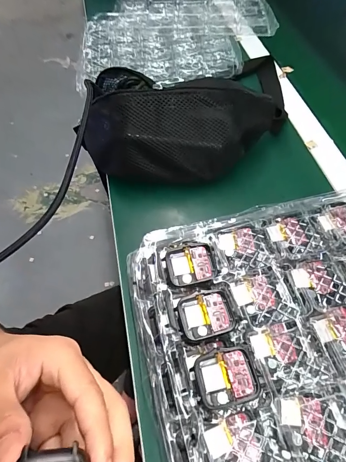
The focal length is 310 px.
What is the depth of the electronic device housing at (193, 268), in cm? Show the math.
Opposite edges: (167, 271), (212, 259)
True size ≈ 4.2 cm
Size in the image = √((212 − 167)² + (271 − 259)²) = 47 px
Depth = focal length × true size / size in the image = 310 × 4.2 / 47 = 27.7 cm
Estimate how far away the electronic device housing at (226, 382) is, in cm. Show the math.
Opposite edges: (198, 385), (253, 369)
True size ≈ 4.3 cm
Size in the image = √((253 − 198)² + (385 − 369)²) = 57 px
Depth = focal length × true size / size in the image = 310 × 4.3 / 57 = 23.4 cm
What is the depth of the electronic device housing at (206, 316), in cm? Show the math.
Opposite edges: (181, 324), (230, 309)
True size ≈ 4.2 cm
Size in the image = √((230 − 181)² + (324 − 309)²) = 51 px
Depth = focal length × true size / size in the image = 310 × 4.2 / 51 = 25.5 cm
